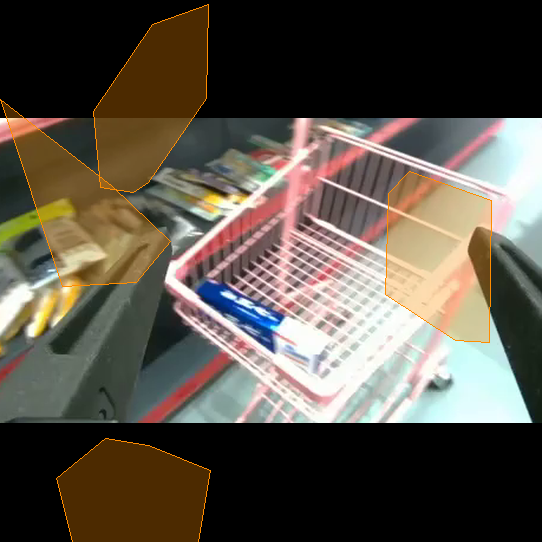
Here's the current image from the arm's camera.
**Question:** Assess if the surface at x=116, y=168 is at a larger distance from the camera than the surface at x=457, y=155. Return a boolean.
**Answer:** false

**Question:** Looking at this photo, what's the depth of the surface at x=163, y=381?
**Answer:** 1.133 meters

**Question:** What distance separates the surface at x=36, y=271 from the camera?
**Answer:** 0.805 meters

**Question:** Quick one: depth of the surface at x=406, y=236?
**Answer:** 1.605 meters

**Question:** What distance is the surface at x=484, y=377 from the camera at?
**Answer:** 1.219 meters

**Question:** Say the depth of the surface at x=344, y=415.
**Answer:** 1.125 meters

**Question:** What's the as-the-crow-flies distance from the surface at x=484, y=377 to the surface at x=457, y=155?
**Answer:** 0.988 meters

